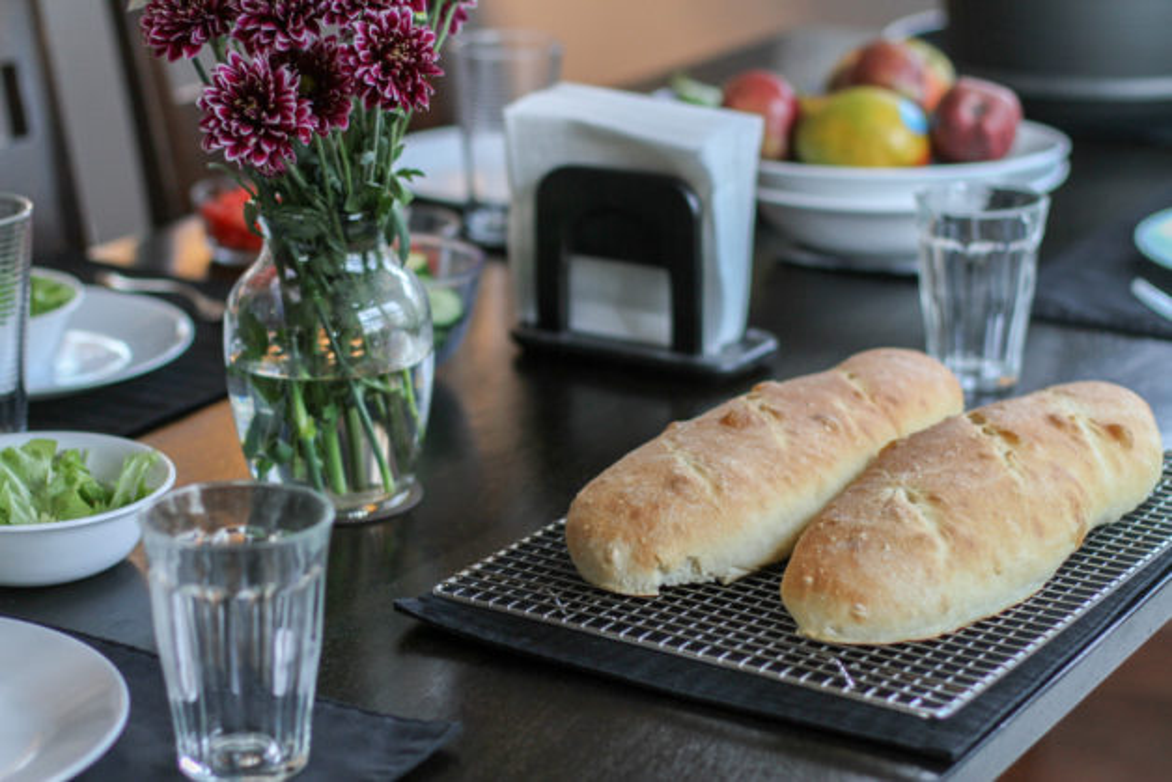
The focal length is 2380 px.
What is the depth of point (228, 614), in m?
1.06
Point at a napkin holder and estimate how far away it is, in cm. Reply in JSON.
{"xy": [635, 241], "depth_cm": 153.2}
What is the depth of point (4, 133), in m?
1.98
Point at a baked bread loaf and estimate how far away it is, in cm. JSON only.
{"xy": [749, 473], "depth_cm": 124.2}
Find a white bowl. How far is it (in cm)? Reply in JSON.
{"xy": [915, 178], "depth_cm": 167.1}
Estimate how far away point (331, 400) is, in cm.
128.6
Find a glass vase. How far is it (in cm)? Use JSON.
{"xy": [333, 368], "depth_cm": 127.7}
